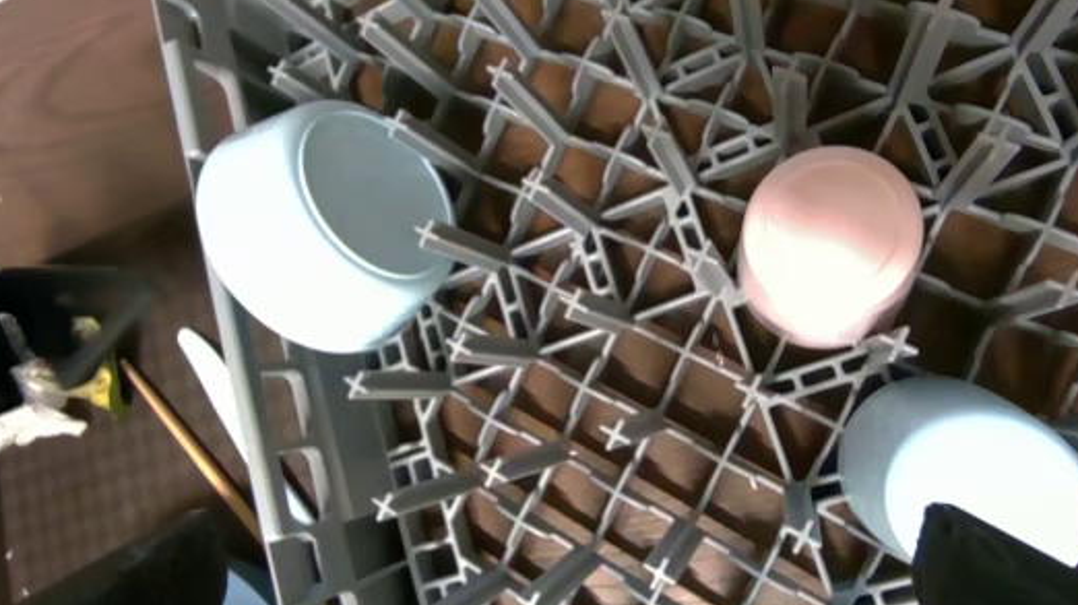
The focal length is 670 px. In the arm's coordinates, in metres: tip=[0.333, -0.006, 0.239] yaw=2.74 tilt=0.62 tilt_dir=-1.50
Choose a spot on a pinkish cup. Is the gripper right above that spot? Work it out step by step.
Pinkish cup: at (835, 228)
Where the gripper would land: (729, 449)
Offset right in the image ≈ 0.044 m
Offset up in the image ≈ 0.080 m
Image right, in the arm's axes = (cos(yaw), sin(yaw)) = (cos(2.74), sin(2.74)) = (-0.920, 0.391)
Image up, in the arm's axes = (-sin(yaw), cos(yaw)) = (-0.391, -0.920)
Move = offset right × image right + offset up × image up = 0.044 × (-0.920, 0.391) + 0.080 × (-0.391, -0.920) = (-0.072, -0.056) m
Goal = tip + move = (0.333, -0.006) + (-0.072, -0.056) = (0.261, -0.062) m
Length of the move = √((-0.072)² + (-0.056)²) = 0.091 m
Lined up (within 0.02 m)? 0.091 ≥ 0.02, so no
